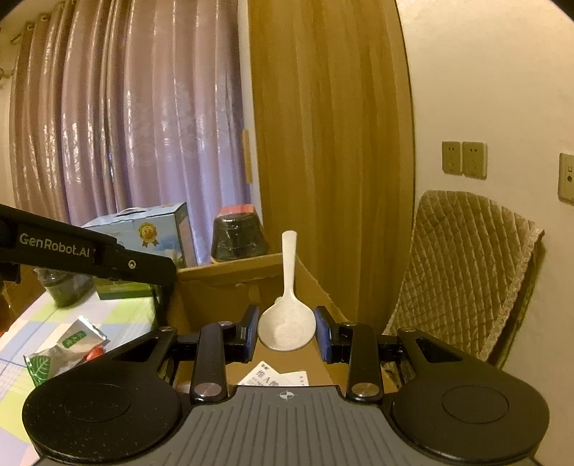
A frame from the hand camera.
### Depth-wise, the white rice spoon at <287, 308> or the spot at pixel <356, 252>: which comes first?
The white rice spoon at <287, 308>

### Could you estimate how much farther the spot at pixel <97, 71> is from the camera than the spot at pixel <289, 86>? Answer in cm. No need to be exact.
About 44 cm

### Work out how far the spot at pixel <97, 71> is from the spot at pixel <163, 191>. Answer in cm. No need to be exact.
About 96 cm

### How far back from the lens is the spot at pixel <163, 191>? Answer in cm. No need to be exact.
About 144 cm

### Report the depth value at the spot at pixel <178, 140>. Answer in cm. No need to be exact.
About 134 cm

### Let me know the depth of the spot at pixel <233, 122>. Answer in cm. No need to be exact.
About 136 cm

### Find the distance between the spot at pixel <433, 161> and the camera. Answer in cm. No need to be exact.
About 69 cm

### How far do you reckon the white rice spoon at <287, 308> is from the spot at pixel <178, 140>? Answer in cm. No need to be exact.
About 148 cm

